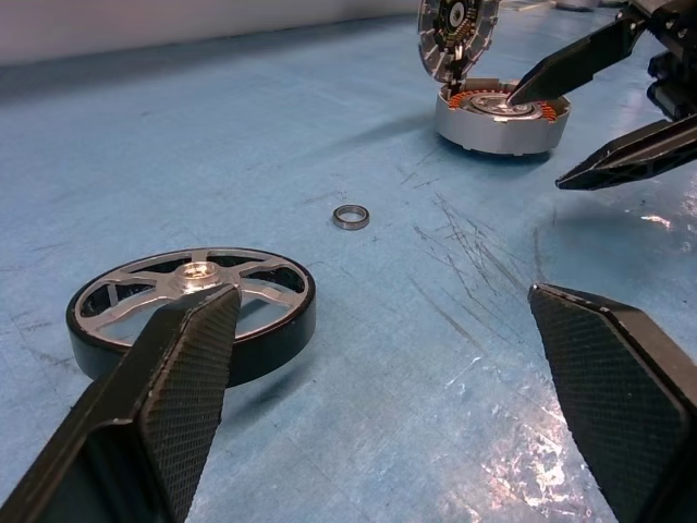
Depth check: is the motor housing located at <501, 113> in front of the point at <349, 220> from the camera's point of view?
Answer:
no
